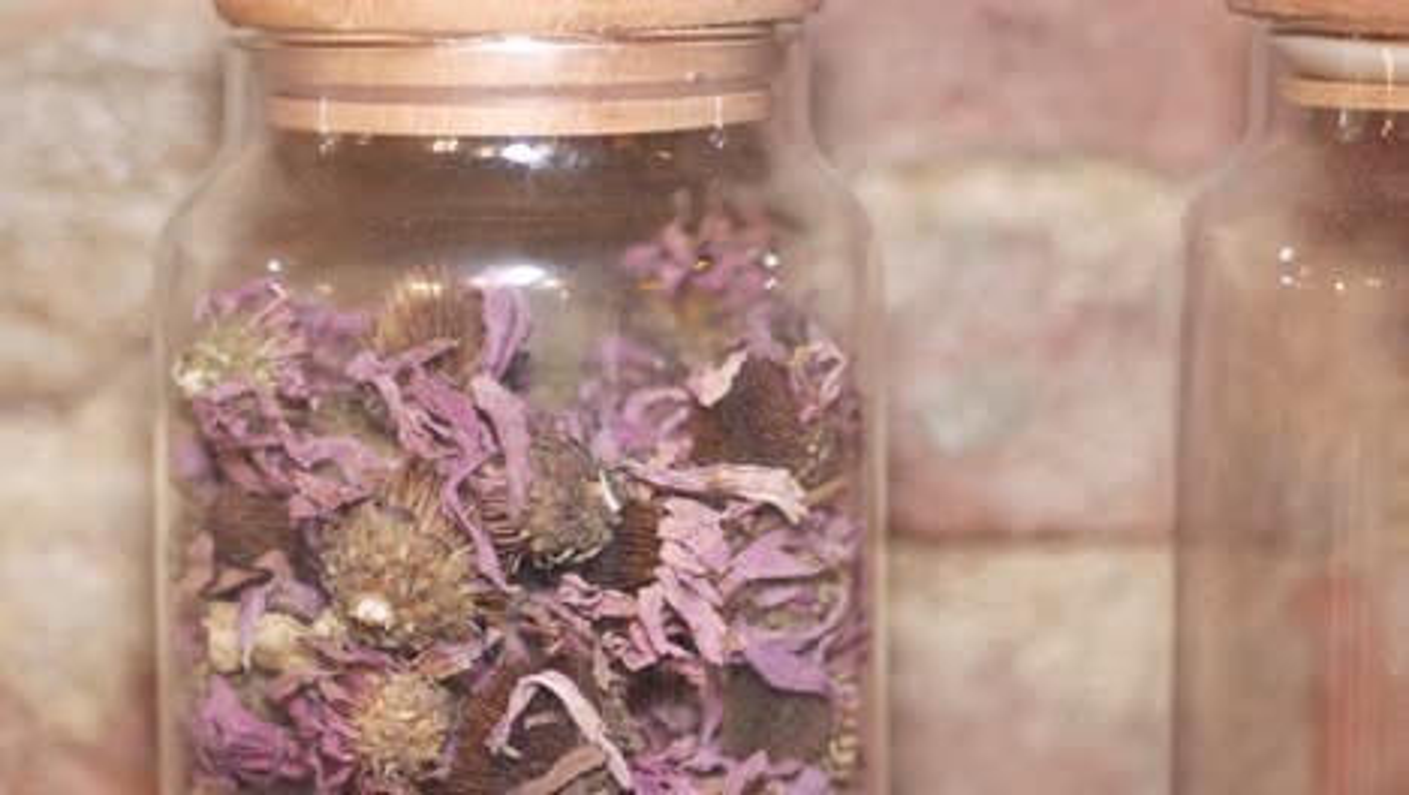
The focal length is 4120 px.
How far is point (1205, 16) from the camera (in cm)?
68.5
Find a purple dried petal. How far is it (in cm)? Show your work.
Location: (507, 435)
Edge pixels: (489, 377), (522, 513)
Apparent size = sqrt((522 - 489)^2 + (513 - 377)^2) = 140 px
Physical size ≈ 1.9 cm
Depth = focal length * physical size / apparent size = 4120 * 1.9 / 140 = 55.9 cm
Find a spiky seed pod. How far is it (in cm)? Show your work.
Location: (404, 570)
Edge pixels: (371, 501), (438, 639)
Apparent size = sqrt((438 - 371)^2 + (639 - 501)^2) = 153 px
Physical size ≈ 2.1 cm
Depth = focal length * physical size / apparent size = 4120 * 2.1 / 153 = 56.5 cm
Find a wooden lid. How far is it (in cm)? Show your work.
Location: (525, 82)
Edge pixels: (266, 88), (778, 70)
Apparent size = sqrt((778 - 266)^2 + (88 - 70)^2) = 512 px
Physical size ≈ 7.2 cm
Depth = focal length * physical size / apparent size = 4120 * 7.2 / 512 = 57.9 cm
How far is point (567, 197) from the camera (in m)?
0.582
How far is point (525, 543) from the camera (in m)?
0.564
